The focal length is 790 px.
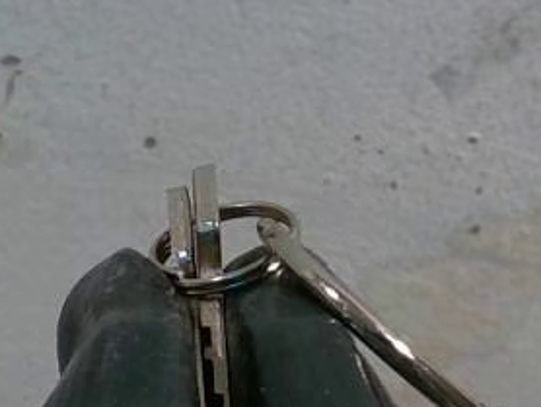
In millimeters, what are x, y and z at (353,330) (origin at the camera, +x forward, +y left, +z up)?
(86, -9, -14)

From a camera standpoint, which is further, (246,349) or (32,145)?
(32,145)

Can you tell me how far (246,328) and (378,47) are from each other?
17.6 centimetres

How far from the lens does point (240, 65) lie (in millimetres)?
240

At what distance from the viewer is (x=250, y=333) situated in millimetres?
79

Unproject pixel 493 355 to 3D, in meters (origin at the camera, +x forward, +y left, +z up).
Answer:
(0.296, -0.078, -0.054)

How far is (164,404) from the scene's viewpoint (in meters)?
0.066

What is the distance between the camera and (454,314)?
0.287 meters

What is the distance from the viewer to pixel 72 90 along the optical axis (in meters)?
0.237

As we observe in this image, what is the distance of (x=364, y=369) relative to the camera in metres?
0.076

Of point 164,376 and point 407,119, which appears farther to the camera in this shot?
point 407,119

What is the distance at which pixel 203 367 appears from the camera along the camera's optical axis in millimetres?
80

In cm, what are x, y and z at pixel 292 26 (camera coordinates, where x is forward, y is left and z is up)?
(23.7, -0.6, 5.1)

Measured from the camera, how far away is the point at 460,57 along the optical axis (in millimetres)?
247

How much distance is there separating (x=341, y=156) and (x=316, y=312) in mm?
176

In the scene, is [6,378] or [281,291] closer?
[281,291]

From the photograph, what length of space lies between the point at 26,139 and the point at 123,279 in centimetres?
16.8

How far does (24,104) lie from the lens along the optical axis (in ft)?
0.779

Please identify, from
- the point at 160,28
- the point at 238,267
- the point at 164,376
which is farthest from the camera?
the point at 160,28

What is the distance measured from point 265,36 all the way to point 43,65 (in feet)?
0.217

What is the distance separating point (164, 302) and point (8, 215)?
0.607ft

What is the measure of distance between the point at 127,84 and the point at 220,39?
3.1 cm

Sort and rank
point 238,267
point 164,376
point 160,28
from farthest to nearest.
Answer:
point 160,28
point 238,267
point 164,376
